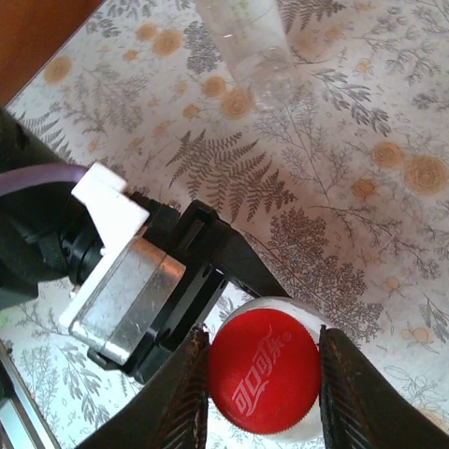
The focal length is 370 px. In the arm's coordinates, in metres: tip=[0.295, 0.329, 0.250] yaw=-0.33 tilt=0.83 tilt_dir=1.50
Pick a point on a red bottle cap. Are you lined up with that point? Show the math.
Red bottle cap: at (263, 368)
Where the gripper would land if it went straight down: (262, 349)
Offset right in the image ≈ 0.002 m
Offset up in the image ≈ -0.005 m
Image right, in the arm's axes = (cos(yaw), sin(yaw)) = (cos(-0.33), sin(-0.33)) = (0.946, -0.324)
Image up, in the arm's axes = (-sin(yaw), cos(yaw)) = (0.324, 0.946)
Move = offset right · image right + offset up · image up = 0.002 · (0.946, -0.324) + (-0.005) · (0.324, 0.946) = (0.000, -0.005) m
Target = tip + move = (0.295, 0.329) + (0.000, -0.005) = (0.295, 0.324) m
Length of the move = √(0.000² + (-0.005)²) = 0.005 m
Lined up (within 0.02 m)? 0.005 < 0.02, so yes
